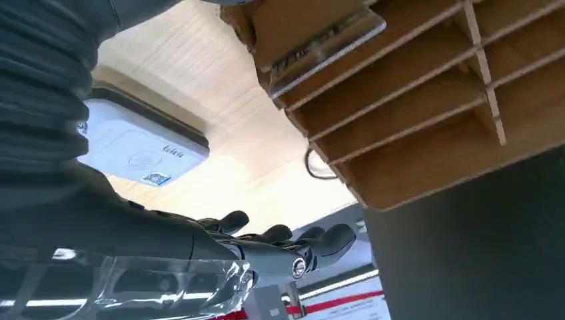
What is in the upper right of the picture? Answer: It is a brown cardboard box split into compartments.
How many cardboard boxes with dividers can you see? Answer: There is one cardboard box with dividers.
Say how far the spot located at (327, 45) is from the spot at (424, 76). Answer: 65 millimetres.
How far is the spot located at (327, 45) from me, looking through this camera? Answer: 127 millimetres.
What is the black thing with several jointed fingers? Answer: It is a robotic hand.
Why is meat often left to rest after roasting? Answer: Resting lets the juices settle back into the meat, so less runs out when it is cut.
